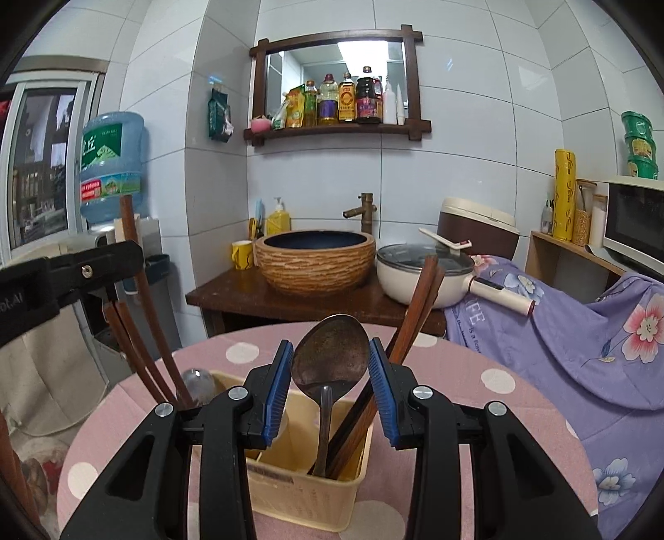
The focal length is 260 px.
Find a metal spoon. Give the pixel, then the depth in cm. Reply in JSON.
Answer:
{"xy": [329, 357], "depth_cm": 12.3}

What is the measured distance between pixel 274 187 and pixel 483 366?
1005mm

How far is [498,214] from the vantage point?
0.71 m

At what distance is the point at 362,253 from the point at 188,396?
0.60 meters

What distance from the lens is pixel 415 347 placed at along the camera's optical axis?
0.49 meters

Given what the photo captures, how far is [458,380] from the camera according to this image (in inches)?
14.88

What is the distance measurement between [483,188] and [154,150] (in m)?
1.27

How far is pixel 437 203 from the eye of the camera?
924mm

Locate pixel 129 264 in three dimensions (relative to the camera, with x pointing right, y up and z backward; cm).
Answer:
(-10.0, 0.7, -9.7)

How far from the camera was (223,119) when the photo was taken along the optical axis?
2.369ft

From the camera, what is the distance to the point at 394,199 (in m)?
0.96

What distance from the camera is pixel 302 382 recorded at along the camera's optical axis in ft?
0.39

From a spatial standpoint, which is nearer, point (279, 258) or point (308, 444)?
point (308, 444)

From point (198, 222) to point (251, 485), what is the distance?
2.762 ft

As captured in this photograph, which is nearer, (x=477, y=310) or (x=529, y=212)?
(x=477, y=310)

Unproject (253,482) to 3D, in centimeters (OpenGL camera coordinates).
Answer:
(-5.6, -14.5, -13.4)

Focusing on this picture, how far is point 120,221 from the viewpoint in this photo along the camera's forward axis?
0.53 m

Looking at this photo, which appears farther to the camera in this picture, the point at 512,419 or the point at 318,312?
the point at 318,312
